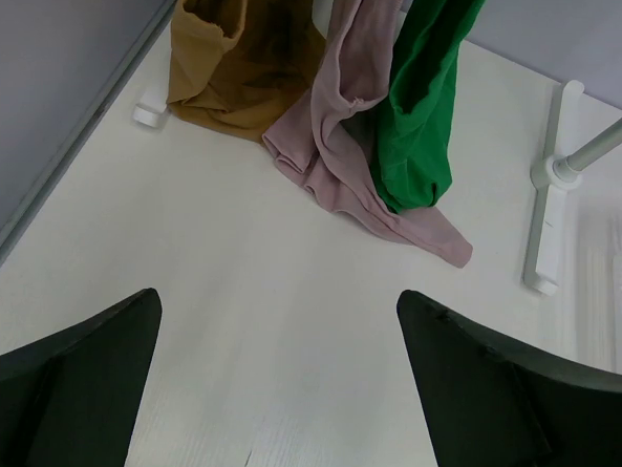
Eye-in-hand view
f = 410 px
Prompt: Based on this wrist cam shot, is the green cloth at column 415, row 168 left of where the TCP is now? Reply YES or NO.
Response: NO.

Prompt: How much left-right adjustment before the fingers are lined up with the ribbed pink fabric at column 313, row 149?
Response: Estimate: 2.8 centimeters right.

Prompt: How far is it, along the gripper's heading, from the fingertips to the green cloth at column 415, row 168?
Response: 28.4 centimeters or so.

